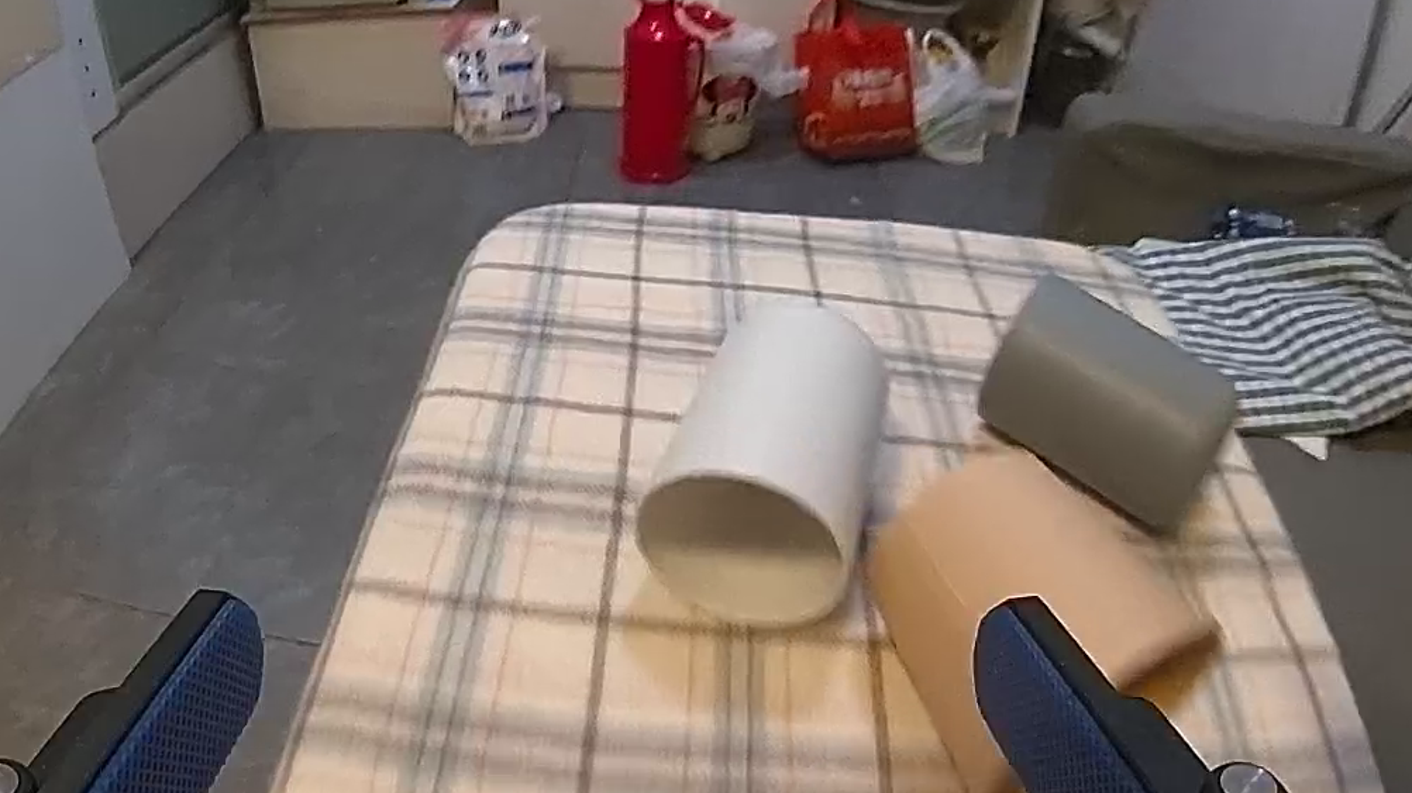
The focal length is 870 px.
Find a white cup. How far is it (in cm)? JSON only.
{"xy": [770, 469], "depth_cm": 24.6}
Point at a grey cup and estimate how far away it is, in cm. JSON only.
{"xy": [1108, 399], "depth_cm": 29.5}
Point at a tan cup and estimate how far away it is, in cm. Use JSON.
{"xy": [1036, 530], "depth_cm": 21.6}
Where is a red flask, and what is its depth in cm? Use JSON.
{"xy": [657, 89], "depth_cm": 147.4}
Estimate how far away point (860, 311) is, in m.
0.42
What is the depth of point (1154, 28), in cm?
163.0
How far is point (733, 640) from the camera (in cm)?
27.8
